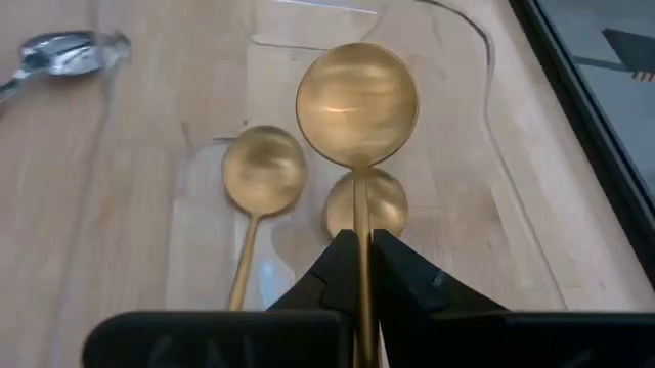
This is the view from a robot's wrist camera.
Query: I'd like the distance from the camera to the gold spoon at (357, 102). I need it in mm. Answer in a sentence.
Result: The gold spoon at (357, 102) is at a depth of 125 mm.
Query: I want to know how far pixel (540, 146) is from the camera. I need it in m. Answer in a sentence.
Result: The distance from the camera to pixel (540, 146) is 0.283 m.
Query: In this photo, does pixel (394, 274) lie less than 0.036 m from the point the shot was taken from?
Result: Nope.
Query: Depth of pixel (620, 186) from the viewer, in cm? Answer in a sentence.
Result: Along the camera's viewing axis, pixel (620, 186) is 26.5 cm out.
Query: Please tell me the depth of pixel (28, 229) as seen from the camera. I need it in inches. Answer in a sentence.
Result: Pixel (28, 229) sits 6.8 in from the camera.
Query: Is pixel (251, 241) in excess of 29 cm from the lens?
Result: Nope.
